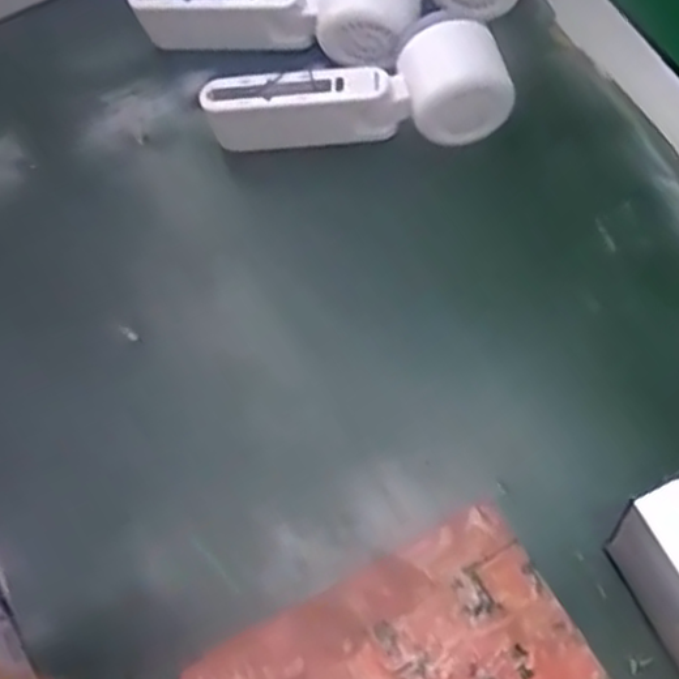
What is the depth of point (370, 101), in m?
0.492
